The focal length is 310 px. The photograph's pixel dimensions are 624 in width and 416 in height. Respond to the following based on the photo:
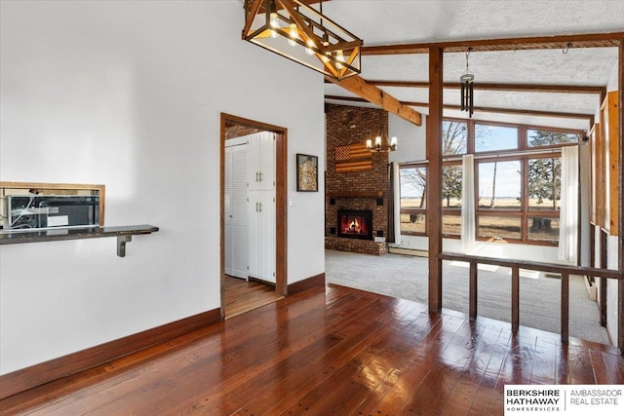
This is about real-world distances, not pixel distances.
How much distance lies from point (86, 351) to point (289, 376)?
154 cm

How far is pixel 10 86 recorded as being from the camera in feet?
6.64

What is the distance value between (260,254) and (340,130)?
17.8 ft

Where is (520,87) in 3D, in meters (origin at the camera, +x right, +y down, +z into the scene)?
(2.85, -1.66, 4.27)

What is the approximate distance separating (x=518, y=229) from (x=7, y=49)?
8.09 metres

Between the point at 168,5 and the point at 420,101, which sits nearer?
the point at 168,5

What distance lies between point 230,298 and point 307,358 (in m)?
1.78

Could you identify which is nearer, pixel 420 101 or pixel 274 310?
pixel 274 310

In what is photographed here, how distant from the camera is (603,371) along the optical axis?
7.53 ft

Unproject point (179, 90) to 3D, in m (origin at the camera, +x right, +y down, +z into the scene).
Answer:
(-1.23, -1.10, 2.89)

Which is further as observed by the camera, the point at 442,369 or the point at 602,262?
the point at 602,262

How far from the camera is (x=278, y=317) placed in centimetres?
335

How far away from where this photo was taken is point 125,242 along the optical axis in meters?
2.45

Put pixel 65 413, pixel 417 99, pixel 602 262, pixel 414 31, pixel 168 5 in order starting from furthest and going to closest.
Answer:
pixel 417 99
pixel 602 262
pixel 414 31
pixel 168 5
pixel 65 413

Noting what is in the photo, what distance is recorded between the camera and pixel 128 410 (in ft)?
6.07

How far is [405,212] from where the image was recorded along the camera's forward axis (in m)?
8.23

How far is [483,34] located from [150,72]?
125 inches

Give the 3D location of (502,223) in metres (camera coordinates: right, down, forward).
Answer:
(4.24, 0.35, 6.92)

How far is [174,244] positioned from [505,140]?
6867 millimetres

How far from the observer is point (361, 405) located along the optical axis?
74.2 inches

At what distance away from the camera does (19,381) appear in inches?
80.4

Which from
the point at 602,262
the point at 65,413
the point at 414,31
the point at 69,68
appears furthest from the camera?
the point at 602,262

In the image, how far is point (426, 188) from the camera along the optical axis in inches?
306
